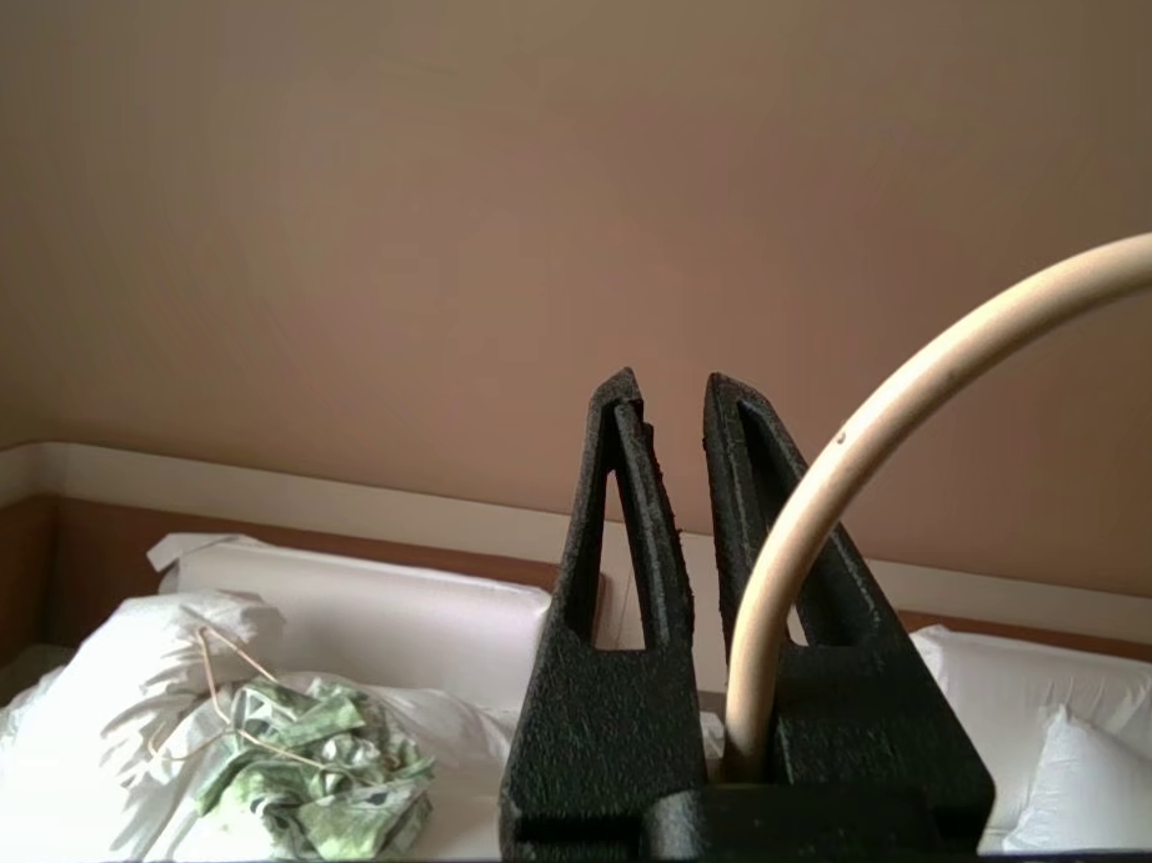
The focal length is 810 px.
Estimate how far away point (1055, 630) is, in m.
1.92
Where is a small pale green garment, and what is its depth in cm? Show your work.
Pixel: (337, 809)
Edges: (226, 741), (429, 812)
Span in the image = √((429 − 226)² + (812 − 741)²) = 215 px
Real span ≈ 26.0 cm
Distance from the camera = focal length × real span ÷ span in the image = 810 × 26.0 ÷ 215 = 98.0 cm
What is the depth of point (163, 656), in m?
1.05
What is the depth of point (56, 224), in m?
1.47
